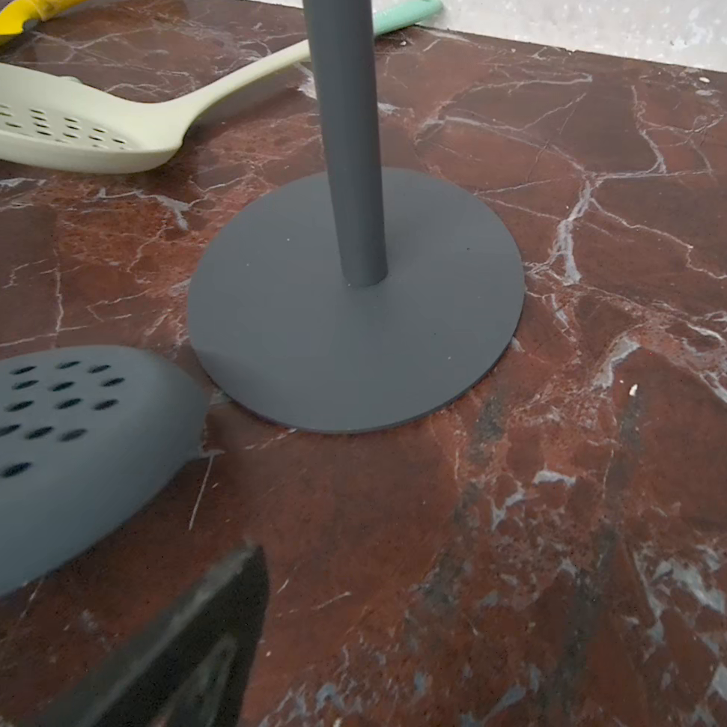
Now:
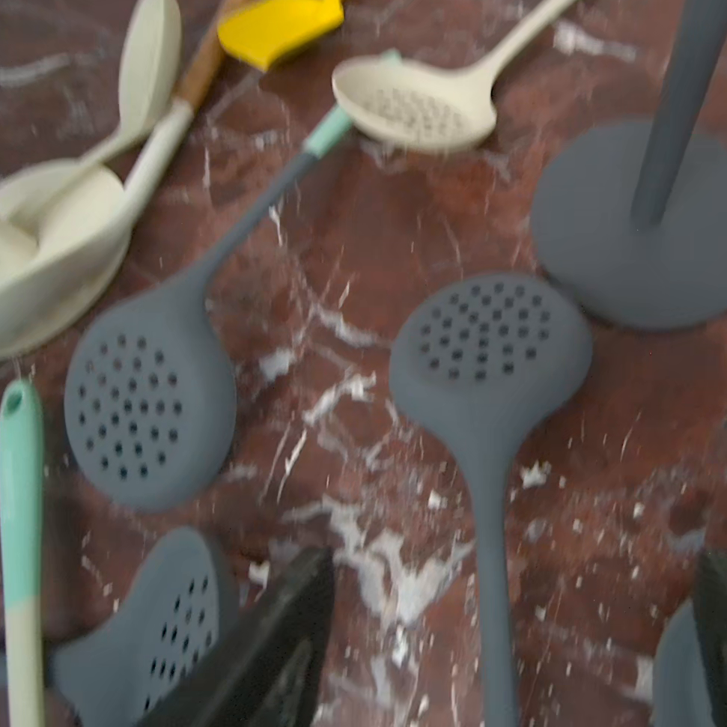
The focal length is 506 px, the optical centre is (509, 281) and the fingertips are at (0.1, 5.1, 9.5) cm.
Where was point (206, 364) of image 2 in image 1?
out of view
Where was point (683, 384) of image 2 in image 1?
[372, 521]
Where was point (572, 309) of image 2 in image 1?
[182, 399]
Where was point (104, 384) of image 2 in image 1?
out of view
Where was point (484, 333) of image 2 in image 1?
out of view
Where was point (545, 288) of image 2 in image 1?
[152, 367]
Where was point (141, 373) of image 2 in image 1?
out of view
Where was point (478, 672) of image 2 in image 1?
out of view
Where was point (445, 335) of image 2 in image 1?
out of view
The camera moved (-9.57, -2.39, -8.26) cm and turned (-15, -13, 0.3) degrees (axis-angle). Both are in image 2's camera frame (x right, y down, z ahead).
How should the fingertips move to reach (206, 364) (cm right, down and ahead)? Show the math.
Match in image 1: out of view, so can't triangulate
Estimated depth ≈ 24.5 cm
Right of the camera ≈ -14.7 cm
Down from the camera ≈ 3.8 cm
Offset = (right, down, depth) - fingertips = (-14.7, 3.8, 24.5) - (0.1, 5.1, 9.5) = (-14.8, -1.3, 15.0) cm
Between the fingers? no
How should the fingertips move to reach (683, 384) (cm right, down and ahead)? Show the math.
Match in image 1: (372, 521)
Lens distortion: small
Corrected for the turn = (372, 521) rotated by (15, 13, -0.3) degrees = (497, 369)
Parallax in x = 497 - 683 = -186 px
Pixels from centre = 497 - 509 = -12 px
Depth = (focal length * move right - pixels from centre * move ahead) / parallax = (506 * (-9.57) - (-12) * (-8.26)) / (-186) = (-4842.42 - 99.12) / (-186) = -4941.54 / (-186) = 26.6 cm
Right of the camera ≈ 9.2 cm
Down from the camera ≈ 5.1 cm
Offset = (right, down, depth) - fingertips = (9.2, 5.1, 26.6) - (0.1, 5.1, 9.5) = (9.1, 0.0, 17.1) cm
Between the fingers? no
